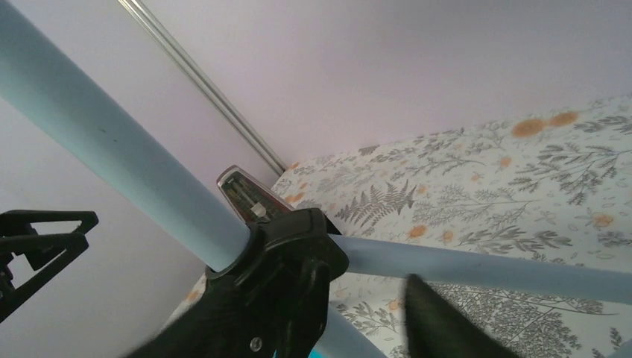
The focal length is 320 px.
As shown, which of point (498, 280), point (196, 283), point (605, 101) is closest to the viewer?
point (498, 280)

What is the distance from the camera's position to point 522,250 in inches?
12.49

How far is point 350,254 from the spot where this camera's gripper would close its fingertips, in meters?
0.023

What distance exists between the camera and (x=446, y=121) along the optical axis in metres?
0.541

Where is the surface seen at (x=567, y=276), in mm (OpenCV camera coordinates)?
(103, 39, 131)

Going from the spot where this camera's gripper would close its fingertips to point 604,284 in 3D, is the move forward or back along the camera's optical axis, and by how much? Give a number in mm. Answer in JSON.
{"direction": "forward", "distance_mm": 38}

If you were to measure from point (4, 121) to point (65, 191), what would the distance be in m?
0.158

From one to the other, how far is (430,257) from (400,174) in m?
0.440

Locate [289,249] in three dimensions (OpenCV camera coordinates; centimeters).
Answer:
(-0.9, 2.2, 10.6)

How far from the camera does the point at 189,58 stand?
31.22 inches

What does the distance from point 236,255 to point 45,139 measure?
0.730 metres

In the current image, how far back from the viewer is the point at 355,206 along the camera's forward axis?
0.558 metres

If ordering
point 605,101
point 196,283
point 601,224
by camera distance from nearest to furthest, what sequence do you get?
point 601,224 → point 605,101 → point 196,283

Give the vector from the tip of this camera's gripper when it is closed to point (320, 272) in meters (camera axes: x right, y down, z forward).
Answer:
(-0.001, -0.007, -0.001)

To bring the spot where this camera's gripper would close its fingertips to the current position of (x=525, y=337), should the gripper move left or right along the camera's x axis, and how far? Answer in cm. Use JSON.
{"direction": "right", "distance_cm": 17.1}

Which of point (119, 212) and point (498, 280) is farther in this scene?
point (119, 212)

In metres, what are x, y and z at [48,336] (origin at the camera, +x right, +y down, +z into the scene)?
(-0.510, 0.294, 0.602)

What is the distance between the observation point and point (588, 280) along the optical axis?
13.2 centimetres

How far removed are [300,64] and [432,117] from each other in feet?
0.878

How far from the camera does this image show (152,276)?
0.719m

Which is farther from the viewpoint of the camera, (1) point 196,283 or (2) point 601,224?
(1) point 196,283

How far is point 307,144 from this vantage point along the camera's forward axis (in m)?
0.810

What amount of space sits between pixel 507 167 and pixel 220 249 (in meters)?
0.412

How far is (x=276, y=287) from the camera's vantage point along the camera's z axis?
0.103 m

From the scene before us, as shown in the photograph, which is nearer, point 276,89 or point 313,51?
point 313,51

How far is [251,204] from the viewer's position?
44.1 cm

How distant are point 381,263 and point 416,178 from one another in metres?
0.416
